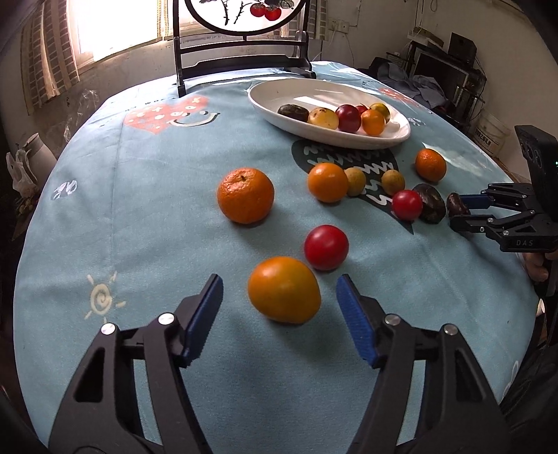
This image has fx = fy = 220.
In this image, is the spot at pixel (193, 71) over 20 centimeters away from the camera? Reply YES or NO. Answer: YES
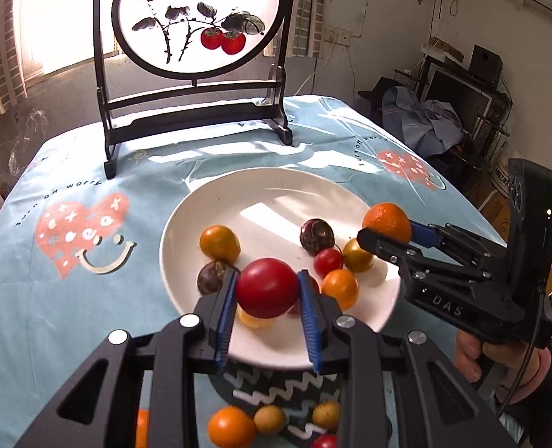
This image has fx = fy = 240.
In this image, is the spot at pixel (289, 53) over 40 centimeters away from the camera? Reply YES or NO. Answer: YES
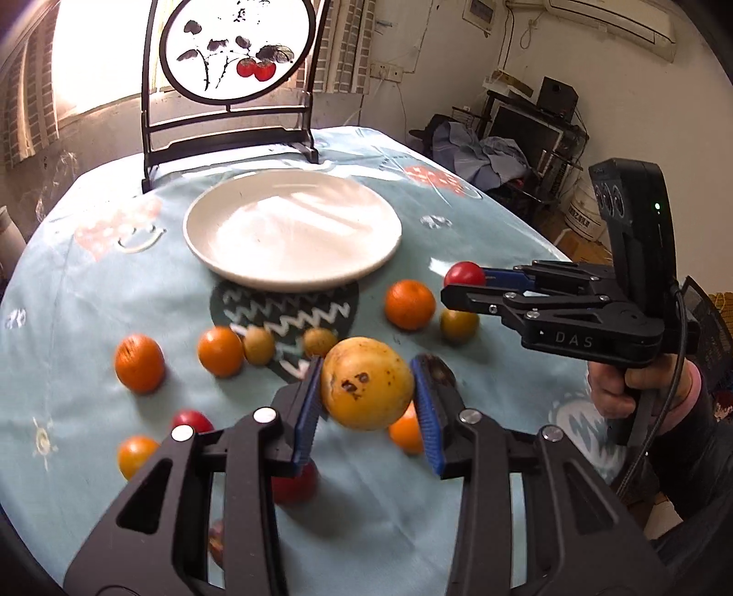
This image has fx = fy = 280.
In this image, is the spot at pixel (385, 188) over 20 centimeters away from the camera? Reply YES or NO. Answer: YES
